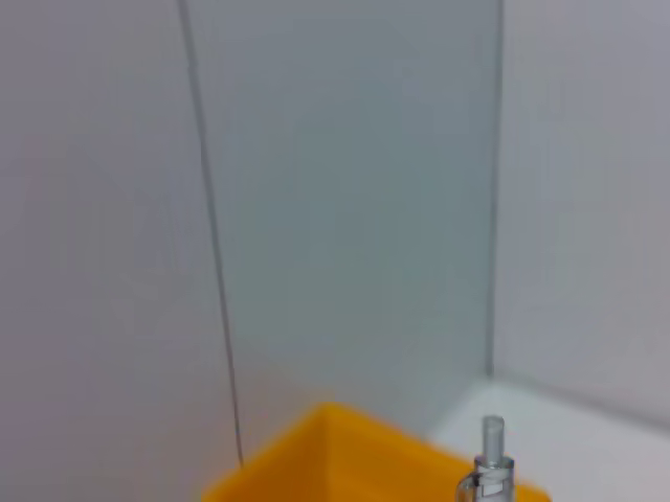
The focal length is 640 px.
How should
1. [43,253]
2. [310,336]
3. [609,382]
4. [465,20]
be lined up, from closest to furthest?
1. [43,253]
2. [310,336]
3. [465,20]
4. [609,382]

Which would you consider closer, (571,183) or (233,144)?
(233,144)

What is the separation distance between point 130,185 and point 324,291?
0.644ft

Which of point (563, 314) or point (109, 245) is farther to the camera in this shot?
point (563, 314)

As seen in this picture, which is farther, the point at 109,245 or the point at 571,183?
the point at 571,183

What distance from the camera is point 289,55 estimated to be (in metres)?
0.42

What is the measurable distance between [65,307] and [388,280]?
0.31 m

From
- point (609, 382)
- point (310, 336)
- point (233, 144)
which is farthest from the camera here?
point (609, 382)

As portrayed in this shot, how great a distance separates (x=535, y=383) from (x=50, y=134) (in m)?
0.58

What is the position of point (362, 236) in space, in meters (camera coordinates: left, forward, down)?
(-0.029, 0.530, -0.014)

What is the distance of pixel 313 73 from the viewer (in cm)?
44.5

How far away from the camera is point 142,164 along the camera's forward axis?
0.35 meters

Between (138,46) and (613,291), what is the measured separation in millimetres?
526

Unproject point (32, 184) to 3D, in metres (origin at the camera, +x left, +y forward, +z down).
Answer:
(0.141, 0.309, -0.033)

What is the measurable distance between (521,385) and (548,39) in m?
0.37

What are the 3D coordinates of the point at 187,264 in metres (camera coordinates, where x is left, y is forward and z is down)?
(0.086, 0.391, 0.006)

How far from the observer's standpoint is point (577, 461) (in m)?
0.60

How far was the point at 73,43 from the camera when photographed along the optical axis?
0.31 meters

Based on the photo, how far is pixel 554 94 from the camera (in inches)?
24.90

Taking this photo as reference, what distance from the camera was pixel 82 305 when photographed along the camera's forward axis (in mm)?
341

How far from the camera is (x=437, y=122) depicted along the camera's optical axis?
58.9cm

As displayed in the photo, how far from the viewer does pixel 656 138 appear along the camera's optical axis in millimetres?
589
